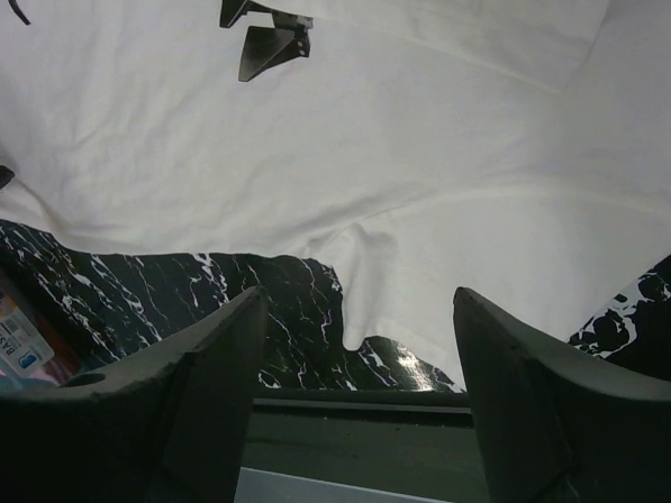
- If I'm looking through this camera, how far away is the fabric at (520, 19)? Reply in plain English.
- As far as I can tell, the fabric at (520, 19) is 20.0 centimetres from the camera.
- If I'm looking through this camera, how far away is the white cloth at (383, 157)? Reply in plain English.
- As far as I can tell, the white cloth at (383, 157) is 26.4 centimetres from the camera.
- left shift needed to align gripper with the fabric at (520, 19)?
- no
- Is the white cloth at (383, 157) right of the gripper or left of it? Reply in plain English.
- The white cloth at (383, 157) lies to the gripper's right.
